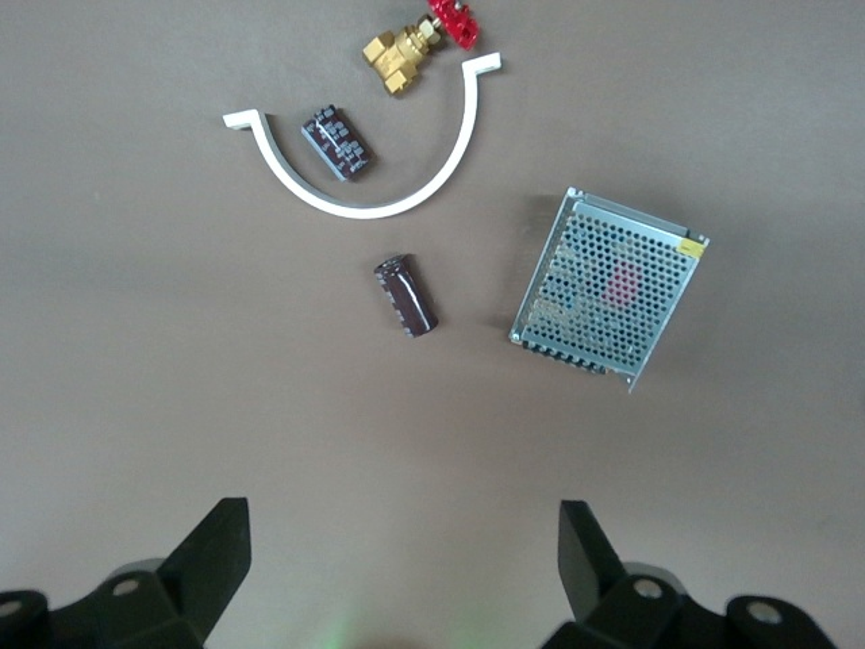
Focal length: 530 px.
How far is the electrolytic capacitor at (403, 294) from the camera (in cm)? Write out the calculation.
Real size ≈ 6.5 cm
Endpoints: (387, 260), (423, 335)
Size in pixels = √((423 − 387)² + (335 − 260)²) = 83 px
Depth = focal length × real size ÷ size in pixels = 530 × 6.5 ÷ 83 = 41.5 cm
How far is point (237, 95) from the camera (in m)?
0.38
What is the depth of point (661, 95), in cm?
36.9
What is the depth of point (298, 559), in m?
0.54
